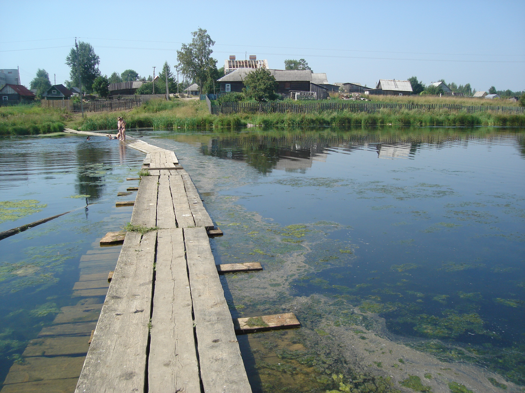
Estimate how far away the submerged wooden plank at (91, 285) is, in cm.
410.9
